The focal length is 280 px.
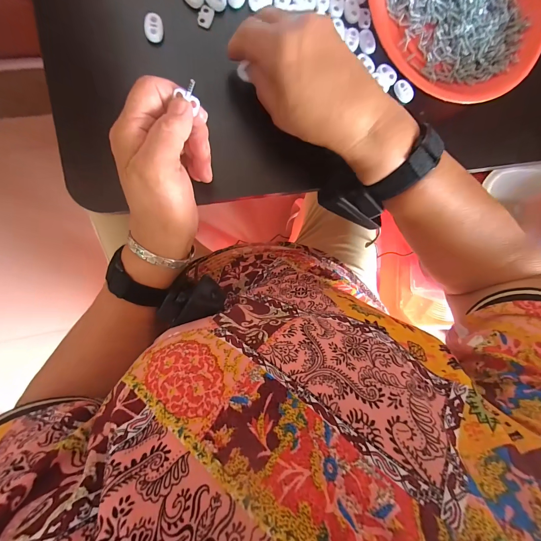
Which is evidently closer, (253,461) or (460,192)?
(253,461)

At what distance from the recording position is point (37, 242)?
1069 mm

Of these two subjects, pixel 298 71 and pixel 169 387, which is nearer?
pixel 169 387

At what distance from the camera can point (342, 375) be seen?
0.594ft

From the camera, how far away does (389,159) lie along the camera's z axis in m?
0.216

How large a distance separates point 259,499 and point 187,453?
42 mm

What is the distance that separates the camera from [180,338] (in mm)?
203

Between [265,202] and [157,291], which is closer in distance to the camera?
[157,291]

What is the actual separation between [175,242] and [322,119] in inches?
5.68

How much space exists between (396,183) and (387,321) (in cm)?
11.5

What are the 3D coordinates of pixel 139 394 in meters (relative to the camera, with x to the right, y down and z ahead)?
(-0.081, 0.077, 0.172)

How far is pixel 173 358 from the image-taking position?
0.612ft

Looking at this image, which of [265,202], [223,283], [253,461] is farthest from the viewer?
[265,202]

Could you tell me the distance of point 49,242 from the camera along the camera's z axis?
1.097 metres

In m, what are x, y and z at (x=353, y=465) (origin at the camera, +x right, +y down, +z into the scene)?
(0.042, 0.098, 0.138)

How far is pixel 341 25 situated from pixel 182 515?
0.399 m

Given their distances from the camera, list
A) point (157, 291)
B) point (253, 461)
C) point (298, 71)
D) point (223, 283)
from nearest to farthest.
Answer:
1. point (253, 461)
2. point (298, 71)
3. point (157, 291)
4. point (223, 283)

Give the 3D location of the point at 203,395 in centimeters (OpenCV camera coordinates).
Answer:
(-4.0, 7.4, 16.4)

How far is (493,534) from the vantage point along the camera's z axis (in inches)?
4.56

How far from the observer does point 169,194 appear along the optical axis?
0.185 metres

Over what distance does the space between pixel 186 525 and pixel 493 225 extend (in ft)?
0.969

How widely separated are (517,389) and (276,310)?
0.582ft

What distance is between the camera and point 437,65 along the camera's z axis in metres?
0.289
